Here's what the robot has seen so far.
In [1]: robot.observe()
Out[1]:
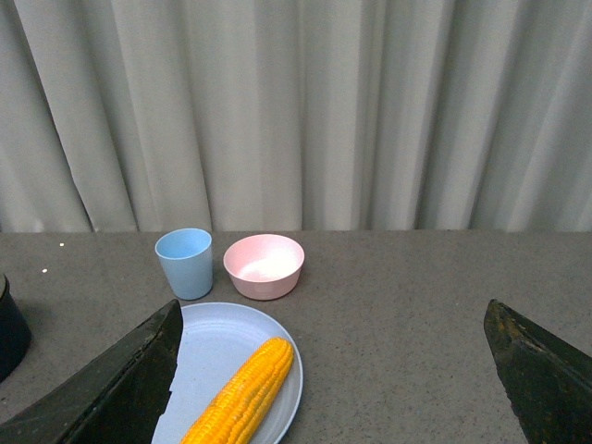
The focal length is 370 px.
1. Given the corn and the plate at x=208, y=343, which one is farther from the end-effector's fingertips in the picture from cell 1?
plate
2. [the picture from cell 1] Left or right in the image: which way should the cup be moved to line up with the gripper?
right
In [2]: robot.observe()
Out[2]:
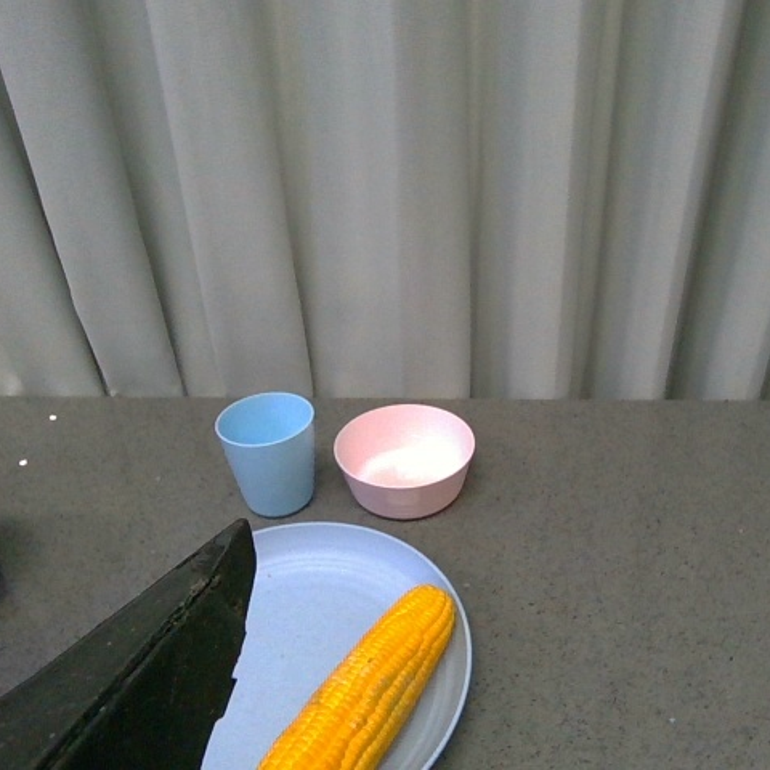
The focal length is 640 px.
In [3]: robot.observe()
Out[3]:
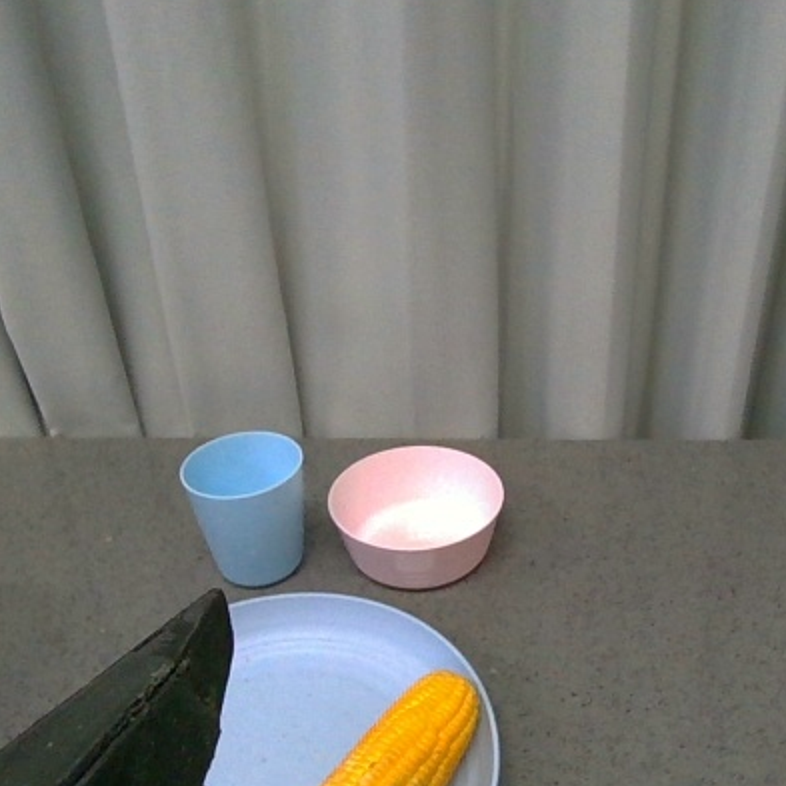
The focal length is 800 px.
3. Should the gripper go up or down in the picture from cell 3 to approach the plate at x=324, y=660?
down
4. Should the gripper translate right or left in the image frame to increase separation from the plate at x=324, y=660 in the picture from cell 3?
right
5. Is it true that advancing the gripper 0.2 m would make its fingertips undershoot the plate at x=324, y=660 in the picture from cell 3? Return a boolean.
true
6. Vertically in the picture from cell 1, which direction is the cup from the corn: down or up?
up
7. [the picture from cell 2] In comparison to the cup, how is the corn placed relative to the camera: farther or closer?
closer
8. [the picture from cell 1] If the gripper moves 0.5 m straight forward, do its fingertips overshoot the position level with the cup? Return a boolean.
true
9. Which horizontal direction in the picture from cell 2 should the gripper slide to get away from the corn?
right
